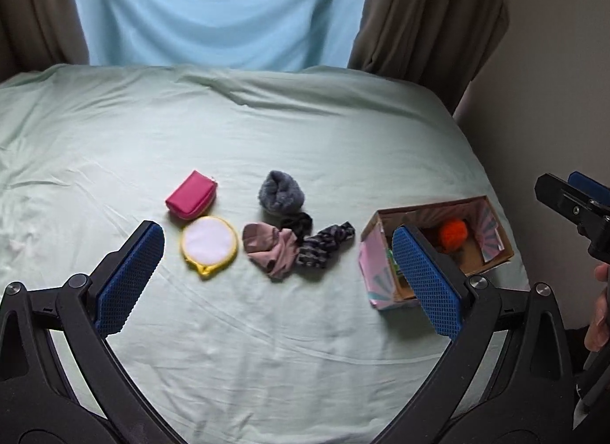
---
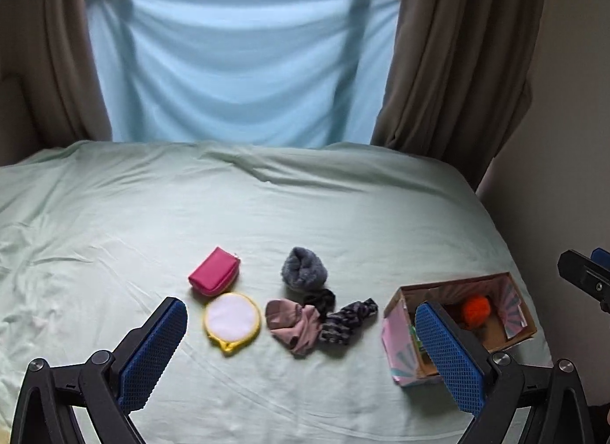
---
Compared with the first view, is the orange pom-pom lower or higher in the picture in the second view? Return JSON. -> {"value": "lower"}
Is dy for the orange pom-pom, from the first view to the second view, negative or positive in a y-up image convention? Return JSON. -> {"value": "negative"}
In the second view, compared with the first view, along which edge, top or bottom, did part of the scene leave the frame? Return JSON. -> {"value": "bottom"}
